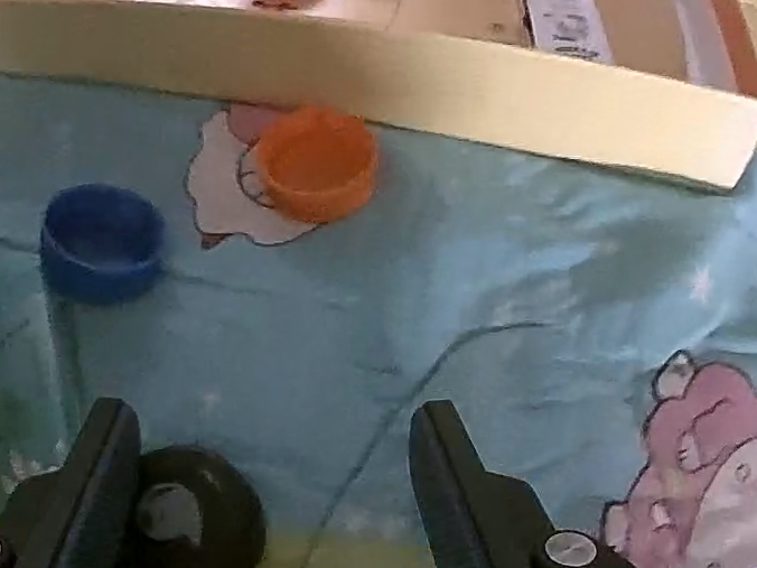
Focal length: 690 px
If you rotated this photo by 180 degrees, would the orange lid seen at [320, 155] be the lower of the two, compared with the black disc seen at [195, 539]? Yes.
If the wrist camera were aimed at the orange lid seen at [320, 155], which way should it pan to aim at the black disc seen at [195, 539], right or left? Left.
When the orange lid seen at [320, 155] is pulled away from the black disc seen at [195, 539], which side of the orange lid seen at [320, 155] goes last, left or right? Left.
